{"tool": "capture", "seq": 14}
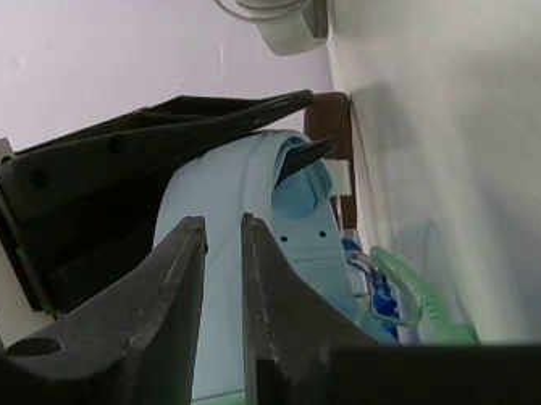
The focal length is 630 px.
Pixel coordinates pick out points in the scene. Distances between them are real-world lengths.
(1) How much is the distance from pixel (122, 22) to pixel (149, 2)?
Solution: Approximately 4.6 centimeters.
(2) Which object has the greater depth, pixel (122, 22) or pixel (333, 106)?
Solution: Pixel (122, 22).
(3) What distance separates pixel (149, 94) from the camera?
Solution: Approximately 86.0 centimeters.
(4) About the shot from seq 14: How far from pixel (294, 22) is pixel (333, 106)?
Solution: Approximately 8.3 centimeters.
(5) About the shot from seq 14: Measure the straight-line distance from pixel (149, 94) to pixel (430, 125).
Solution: Approximately 71.6 centimeters.
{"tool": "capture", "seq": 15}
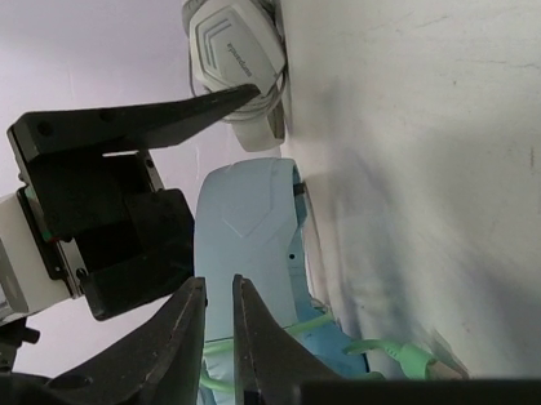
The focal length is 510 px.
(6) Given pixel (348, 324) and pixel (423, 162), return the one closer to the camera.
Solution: Pixel (423, 162).
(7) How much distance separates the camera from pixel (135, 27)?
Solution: Approximately 80.1 centimeters.
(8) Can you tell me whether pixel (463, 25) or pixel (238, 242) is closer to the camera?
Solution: Pixel (463, 25).
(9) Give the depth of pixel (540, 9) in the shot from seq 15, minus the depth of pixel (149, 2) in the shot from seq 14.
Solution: -71.2 centimeters.
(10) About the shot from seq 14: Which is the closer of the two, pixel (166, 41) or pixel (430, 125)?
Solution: Pixel (430, 125).
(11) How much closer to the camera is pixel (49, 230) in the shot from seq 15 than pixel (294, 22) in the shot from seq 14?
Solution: 28.3 centimeters.
